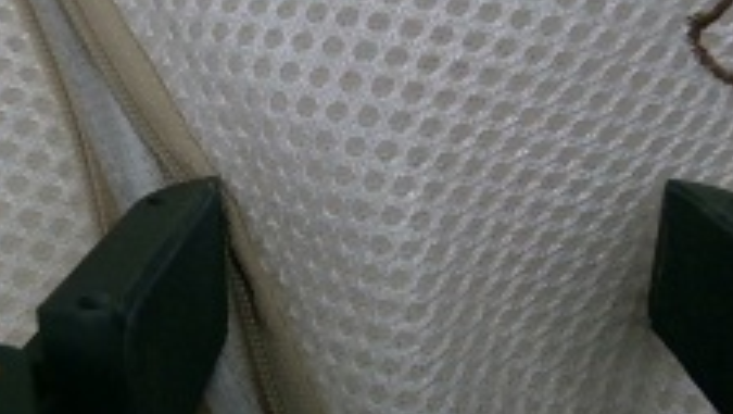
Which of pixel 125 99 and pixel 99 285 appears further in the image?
pixel 125 99

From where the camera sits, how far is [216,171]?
97 mm

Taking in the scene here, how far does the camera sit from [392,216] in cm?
9.4

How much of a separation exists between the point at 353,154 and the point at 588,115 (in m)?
0.032

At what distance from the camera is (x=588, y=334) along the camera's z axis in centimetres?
9.9

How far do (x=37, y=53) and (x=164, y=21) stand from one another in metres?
0.018

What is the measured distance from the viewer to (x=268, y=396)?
0.097m

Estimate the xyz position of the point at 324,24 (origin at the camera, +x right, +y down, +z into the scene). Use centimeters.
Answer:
(-0.6, -2.4, 9.3)

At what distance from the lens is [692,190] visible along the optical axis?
0.292 ft

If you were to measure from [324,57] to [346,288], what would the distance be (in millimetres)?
31

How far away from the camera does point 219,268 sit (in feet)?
0.300

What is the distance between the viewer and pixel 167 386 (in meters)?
0.075

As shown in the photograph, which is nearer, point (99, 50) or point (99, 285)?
point (99, 285)

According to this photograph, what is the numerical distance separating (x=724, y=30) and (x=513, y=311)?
49mm

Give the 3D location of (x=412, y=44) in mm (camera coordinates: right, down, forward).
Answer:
(6, -22, 94)

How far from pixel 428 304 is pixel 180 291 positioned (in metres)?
0.033

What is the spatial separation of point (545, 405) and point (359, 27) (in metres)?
0.057

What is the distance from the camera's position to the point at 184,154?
97mm

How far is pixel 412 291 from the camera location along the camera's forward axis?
95 millimetres

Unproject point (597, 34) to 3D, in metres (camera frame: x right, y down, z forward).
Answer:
(0.031, -0.023, 0.095)
